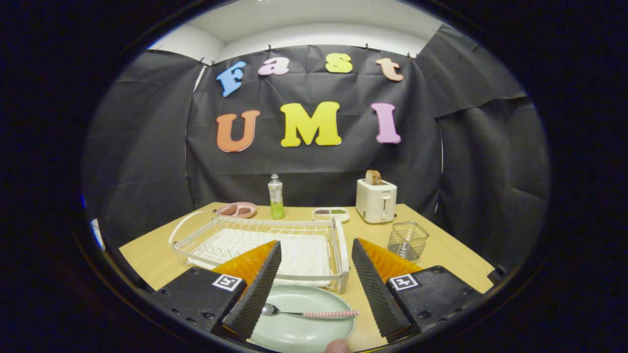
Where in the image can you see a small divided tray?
(330, 214)

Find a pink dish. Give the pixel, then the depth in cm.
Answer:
[237,210], 70.4 cm

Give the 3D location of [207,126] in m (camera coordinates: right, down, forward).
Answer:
(-0.736, -0.420, 0.788)

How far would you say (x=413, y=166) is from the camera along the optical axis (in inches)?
35.59

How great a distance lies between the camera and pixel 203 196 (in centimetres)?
86.1

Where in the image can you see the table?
(147, 255)

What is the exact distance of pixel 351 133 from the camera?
2.879 ft

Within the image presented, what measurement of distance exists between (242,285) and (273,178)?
601 mm

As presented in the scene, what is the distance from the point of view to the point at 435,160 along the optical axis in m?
0.86

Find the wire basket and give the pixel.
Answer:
(407, 239)

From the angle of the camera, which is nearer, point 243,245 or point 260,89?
point 243,245

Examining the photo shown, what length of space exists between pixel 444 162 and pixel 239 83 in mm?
1527

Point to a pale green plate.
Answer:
[303, 330]

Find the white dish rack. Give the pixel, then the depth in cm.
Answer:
[343, 255], 24.8 cm

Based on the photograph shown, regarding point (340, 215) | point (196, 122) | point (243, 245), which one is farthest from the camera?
point (196, 122)

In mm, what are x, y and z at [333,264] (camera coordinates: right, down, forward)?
(37, 233, 335)

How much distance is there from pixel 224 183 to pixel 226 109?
554 mm

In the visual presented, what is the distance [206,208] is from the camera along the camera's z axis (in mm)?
716

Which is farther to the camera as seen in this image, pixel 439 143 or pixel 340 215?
pixel 439 143

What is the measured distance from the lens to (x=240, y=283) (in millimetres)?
62

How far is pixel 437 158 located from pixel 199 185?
5.369 ft

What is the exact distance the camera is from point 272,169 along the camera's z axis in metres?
0.89

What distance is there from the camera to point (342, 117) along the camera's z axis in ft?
2.84
